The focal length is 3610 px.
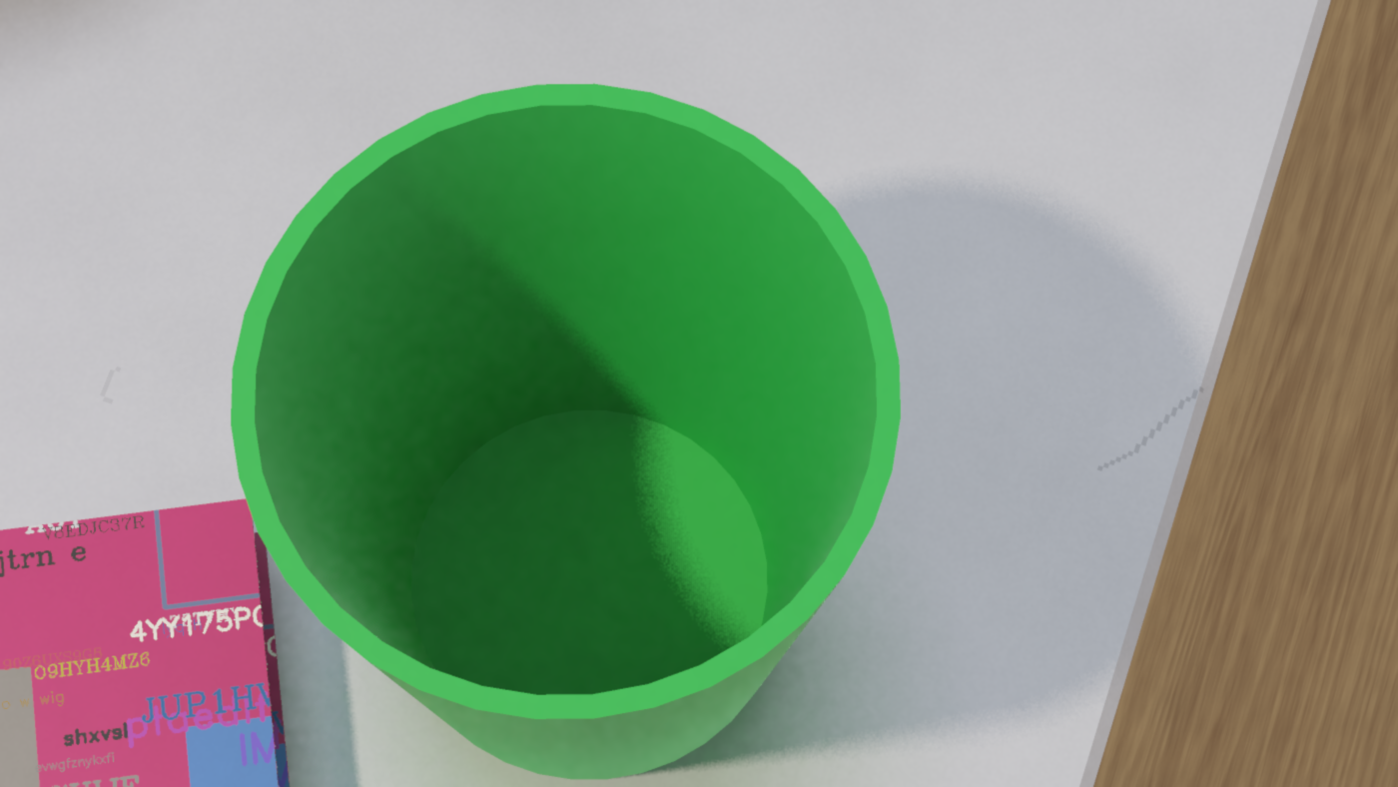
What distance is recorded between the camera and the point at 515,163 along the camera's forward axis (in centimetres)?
47.6

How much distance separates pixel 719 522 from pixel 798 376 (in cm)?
5.1

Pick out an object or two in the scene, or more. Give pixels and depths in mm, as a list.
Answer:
- cup (567,417): 542 mm

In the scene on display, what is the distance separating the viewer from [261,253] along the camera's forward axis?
21.86 inches

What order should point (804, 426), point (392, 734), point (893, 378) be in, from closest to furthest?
point (893, 378)
point (804, 426)
point (392, 734)

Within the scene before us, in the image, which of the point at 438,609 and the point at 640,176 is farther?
the point at 438,609

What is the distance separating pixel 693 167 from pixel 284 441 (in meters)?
0.064

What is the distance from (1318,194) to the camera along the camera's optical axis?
1.393 m

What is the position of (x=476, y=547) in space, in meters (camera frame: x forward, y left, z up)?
(0.536, 0.033, -0.023)

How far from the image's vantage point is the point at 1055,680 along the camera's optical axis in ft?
1.749

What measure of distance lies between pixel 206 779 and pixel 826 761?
90mm

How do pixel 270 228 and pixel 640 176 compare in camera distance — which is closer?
pixel 640 176

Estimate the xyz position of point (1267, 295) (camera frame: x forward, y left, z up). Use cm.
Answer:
(138.0, -21.8, 3.8)

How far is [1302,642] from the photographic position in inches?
52.62

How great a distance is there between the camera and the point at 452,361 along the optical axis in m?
0.514

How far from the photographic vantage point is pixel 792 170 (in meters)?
0.461

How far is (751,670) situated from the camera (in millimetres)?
451

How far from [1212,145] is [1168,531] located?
6.3 cm
